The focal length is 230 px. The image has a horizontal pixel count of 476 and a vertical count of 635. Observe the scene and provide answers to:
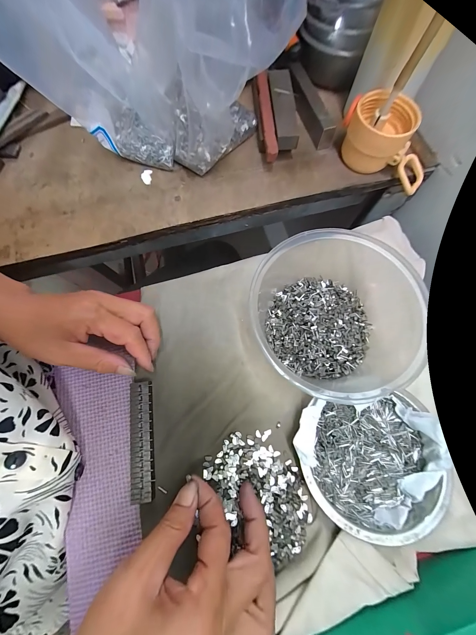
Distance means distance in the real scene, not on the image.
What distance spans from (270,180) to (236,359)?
21.1 cm

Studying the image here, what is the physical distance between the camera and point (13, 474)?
173 millimetres

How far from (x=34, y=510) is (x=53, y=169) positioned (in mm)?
345

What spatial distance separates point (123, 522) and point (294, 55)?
52.4cm

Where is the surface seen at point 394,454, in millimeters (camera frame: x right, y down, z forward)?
(140, 122, 208)

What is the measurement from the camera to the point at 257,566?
0.508 feet

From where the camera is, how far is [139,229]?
253mm

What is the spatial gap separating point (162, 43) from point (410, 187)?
289 millimetres

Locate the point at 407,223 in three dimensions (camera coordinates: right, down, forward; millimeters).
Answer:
(235, -130, 322)

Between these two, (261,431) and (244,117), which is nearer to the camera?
(261,431)

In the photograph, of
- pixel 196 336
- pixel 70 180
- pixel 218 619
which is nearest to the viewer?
pixel 218 619

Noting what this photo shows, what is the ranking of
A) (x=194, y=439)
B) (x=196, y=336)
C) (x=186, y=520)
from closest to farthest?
(x=186, y=520)
(x=194, y=439)
(x=196, y=336)

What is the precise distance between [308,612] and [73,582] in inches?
7.28

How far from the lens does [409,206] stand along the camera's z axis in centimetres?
31.7

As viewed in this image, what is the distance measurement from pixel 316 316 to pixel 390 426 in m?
0.120

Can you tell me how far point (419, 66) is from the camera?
0.226 m

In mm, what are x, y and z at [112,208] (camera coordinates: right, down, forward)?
(-141, -122, 260)

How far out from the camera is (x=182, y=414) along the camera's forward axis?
22.0 cm

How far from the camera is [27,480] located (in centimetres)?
17.6

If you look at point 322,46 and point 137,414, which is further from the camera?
point 322,46

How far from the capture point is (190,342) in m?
0.239

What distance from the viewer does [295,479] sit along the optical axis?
20.5cm

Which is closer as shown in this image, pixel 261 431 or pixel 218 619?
pixel 218 619
